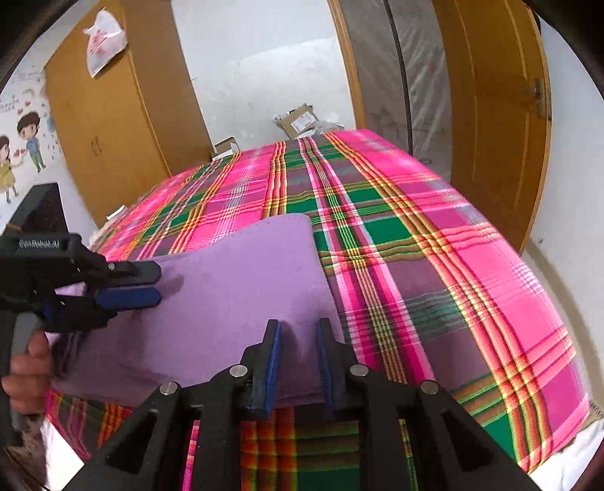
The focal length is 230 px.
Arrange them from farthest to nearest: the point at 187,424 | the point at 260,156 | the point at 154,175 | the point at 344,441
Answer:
the point at 154,175 → the point at 260,156 → the point at 344,441 → the point at 187,424

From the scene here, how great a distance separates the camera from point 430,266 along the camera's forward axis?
6.33 inches

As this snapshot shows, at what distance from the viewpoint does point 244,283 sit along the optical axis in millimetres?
168

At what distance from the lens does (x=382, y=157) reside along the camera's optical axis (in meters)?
0.37

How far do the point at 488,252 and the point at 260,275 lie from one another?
196mm

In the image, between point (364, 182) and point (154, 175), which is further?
point (154, 175)

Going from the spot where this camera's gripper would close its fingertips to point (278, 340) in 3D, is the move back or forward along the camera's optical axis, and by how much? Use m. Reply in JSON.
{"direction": "back", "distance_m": 0.026}

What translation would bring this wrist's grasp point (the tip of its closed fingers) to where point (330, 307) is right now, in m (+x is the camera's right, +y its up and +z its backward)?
(0.018, 0.010, -0.012)

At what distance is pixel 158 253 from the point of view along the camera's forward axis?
0.908 feet

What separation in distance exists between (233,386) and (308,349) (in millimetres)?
63

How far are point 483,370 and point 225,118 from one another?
5.406 ft

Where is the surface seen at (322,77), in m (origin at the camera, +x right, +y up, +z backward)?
(0.133, 1.118, -1.039)

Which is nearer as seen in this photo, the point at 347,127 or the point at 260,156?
the point at 260,156

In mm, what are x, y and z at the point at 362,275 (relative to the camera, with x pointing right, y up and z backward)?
(47, -7, -170)

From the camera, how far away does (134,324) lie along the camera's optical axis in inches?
6.43

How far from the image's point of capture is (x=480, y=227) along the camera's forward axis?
0.588 ft

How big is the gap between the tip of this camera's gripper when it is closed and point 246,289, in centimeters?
5.6

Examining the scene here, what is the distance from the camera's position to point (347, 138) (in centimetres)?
51.4

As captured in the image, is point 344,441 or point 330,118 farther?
point 330,118

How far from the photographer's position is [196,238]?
0.913ft

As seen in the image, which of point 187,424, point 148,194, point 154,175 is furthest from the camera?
point 154,175

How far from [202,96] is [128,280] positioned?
157.5 centimetres

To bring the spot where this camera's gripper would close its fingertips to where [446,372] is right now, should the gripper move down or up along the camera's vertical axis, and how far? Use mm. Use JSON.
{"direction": "down", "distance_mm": 22}

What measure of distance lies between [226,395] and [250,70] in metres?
1.58

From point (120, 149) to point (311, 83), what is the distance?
1133mm

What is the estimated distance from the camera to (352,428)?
0.09m

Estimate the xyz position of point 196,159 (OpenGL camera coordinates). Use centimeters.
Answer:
(-61.1, 62.9, -117.5)
